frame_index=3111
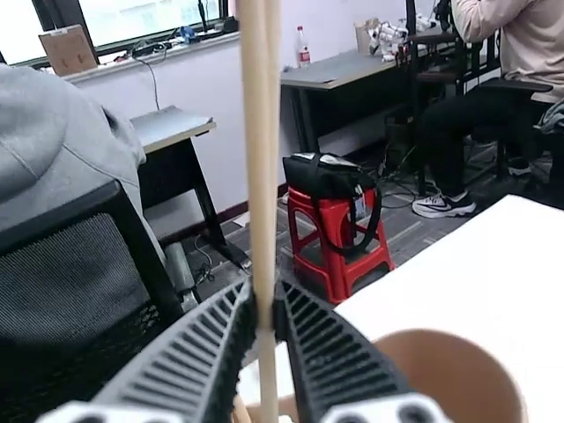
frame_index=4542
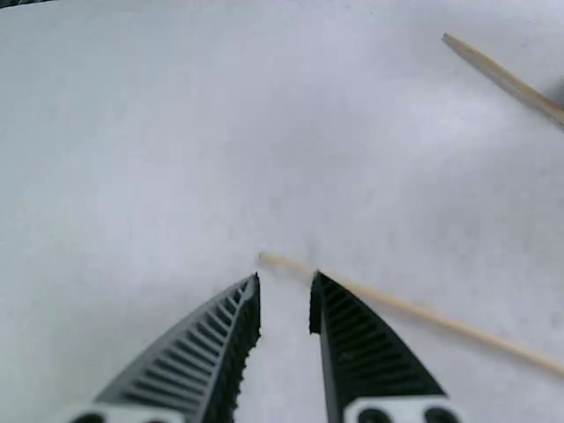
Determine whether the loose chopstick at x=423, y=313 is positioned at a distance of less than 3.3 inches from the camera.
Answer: Nope
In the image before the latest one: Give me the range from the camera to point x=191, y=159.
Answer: 72.2 inches
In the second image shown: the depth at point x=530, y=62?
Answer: 10.5 inches
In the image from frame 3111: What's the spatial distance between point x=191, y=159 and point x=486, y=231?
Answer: 58.5 inches
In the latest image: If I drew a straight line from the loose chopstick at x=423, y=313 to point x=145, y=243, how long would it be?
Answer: 6.3 inches
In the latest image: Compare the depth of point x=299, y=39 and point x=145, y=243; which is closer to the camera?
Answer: Point x=145, y=243
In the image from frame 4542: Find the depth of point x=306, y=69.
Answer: 11.7 inches
